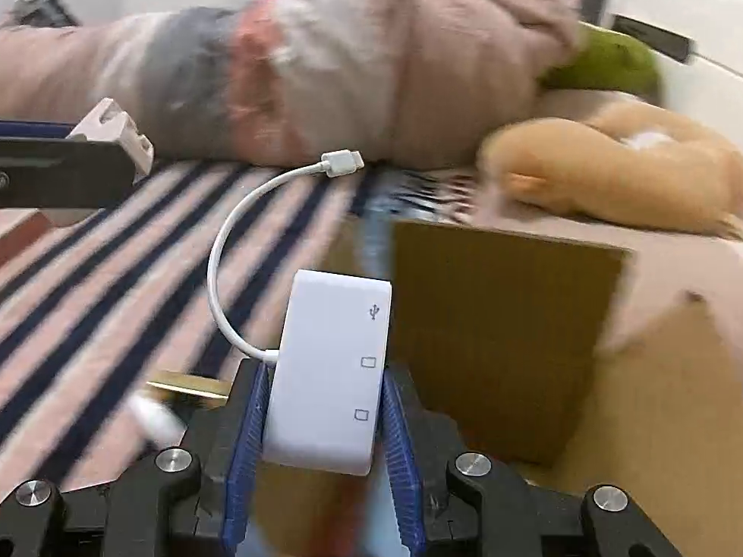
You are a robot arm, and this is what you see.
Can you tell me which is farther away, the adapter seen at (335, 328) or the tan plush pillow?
The tan plush pillow.
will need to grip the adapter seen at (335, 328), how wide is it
2.5cm.
